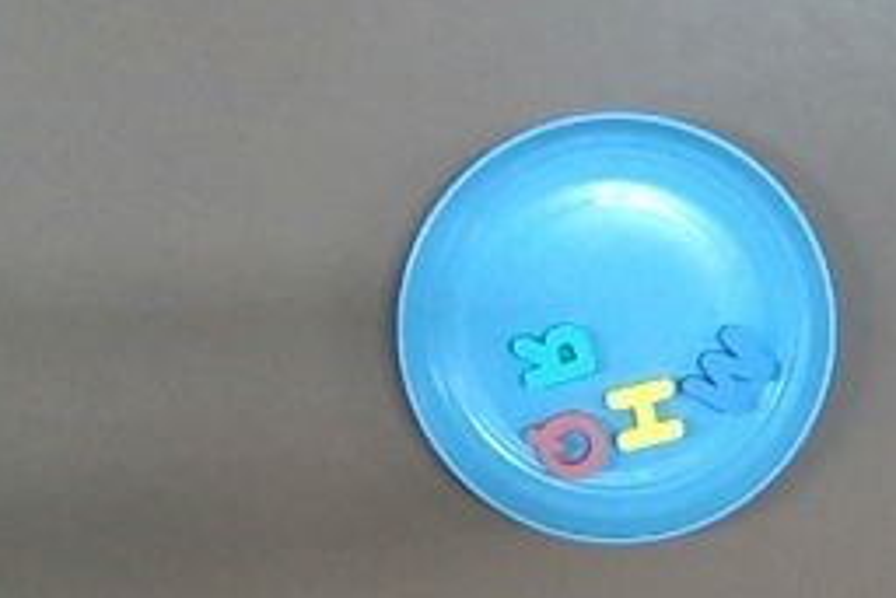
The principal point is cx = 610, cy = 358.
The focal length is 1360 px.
How is the small blue toy letter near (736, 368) positioned relative to the camera? Give its x, y, z in millimeters, where the axes are x right, y down, z forward.
Answer:
59, 5, 627
